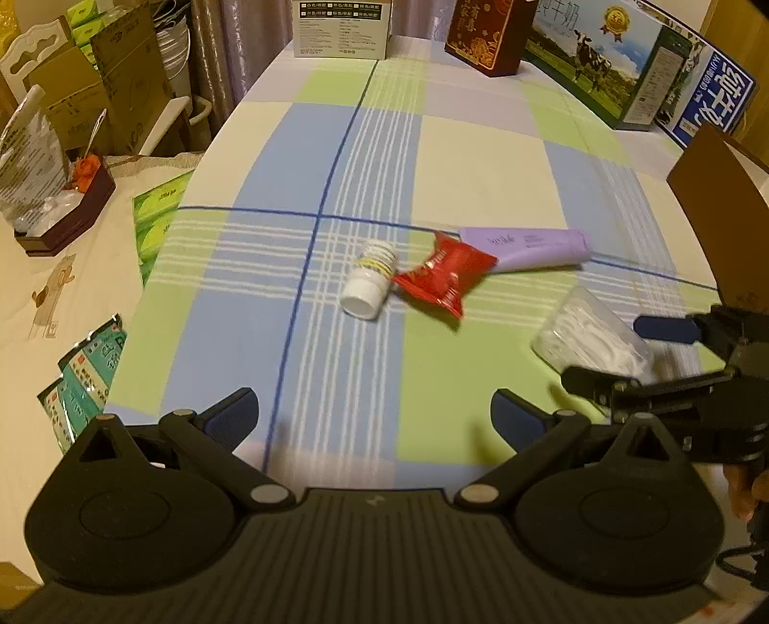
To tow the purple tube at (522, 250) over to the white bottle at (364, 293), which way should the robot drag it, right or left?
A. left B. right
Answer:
A
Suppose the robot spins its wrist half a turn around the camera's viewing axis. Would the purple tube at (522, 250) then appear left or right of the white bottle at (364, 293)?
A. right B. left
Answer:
B
